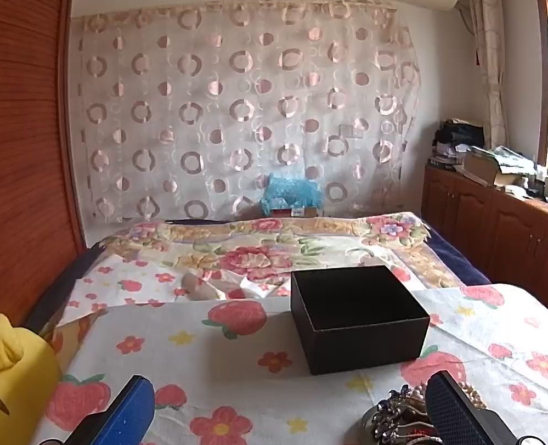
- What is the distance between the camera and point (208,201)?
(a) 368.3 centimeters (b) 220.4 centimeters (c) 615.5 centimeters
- b
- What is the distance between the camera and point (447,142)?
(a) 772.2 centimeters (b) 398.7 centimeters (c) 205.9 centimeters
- c
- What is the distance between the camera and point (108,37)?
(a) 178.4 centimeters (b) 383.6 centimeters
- a
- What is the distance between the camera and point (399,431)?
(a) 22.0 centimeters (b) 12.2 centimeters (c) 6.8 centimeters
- a
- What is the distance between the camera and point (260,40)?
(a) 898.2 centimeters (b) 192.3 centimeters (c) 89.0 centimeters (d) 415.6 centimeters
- b
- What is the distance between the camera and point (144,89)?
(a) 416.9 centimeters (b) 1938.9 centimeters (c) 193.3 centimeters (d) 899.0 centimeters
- c
